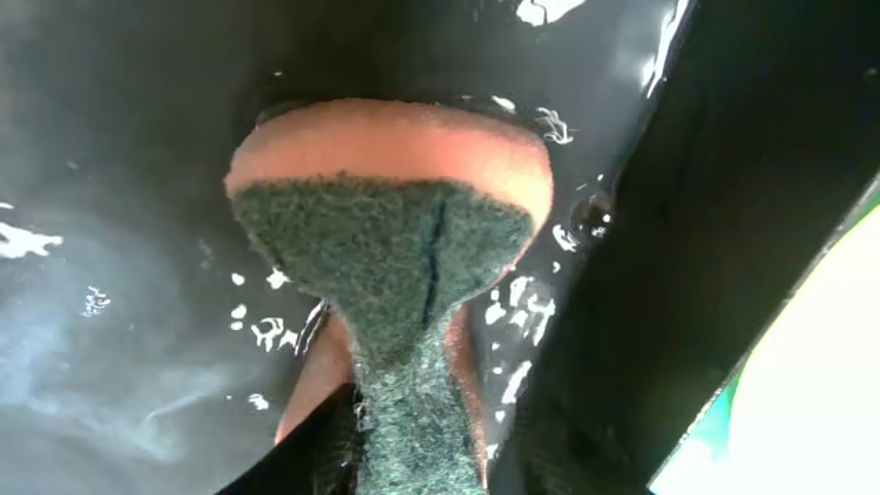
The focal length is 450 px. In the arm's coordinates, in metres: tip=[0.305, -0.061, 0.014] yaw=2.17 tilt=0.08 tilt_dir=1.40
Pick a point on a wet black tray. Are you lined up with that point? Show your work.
Wet black tray: pixel (112, 164)
Going straight down, the gripper lands at: (437, 407)
Offset right in the image ≈ -0.063 m
Offset up in the image ≈ 0.048 m
Image right, in the arm's axes = (cos(yaw), sin(yaw)) = (cos(2.17), sin(2.17)) = (-0.564, 0.826)
Image up, in the arm's axes = (-sin(yaw), cos(yaw)) = (-0.826, -0.564)
Move = offset right × image right + offset up × image up = -0.063 × (-0.564, 0.826) + 0.048 × (-0.826, -0.564) = (-0.004, -0.079) m
Goal = tip + move = (0.305, -0.061) + (-0.004, -0.079) = (0.301, -0.140) m
Distance to move = √((-0.004)² + (-0.079)²) = 0.079 m
Lined up (within 0.02 m)? 0.079 ≥ 0.02, so no
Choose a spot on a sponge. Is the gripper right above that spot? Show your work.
Sponge: pixel (392, 219)
Going straight down, the gripper lands at: (437, 407)
Offset right in the image ≈ -0.008 m
Offset up in the image ≈ 0.048 m
Image right, in the arm's axes = (cos(yaw), sin(yaw)) = (cos(2.17), sin(2.17)) = (-0.564, 0.826)
Image up, in the arm's axes = (-sin(yaw), cos(yaw)) = (-0.826, -0.564)
Move = offset right × image right + offset up × image up = -0.008 × (-0.564, 0.826) + 0.048 × (-0.826, -0.564) = (-0.035, -0.034) m
Goal = tip + move = (0.305, -0.061) + (-0.035, -0.034) = (0.270, -0.095) m
Distance to move = √((-0.035)² + (-0.034)²) = 0.049 m
Lined up (within 0.02 m)? 0.049 ≥ 0.02, so no
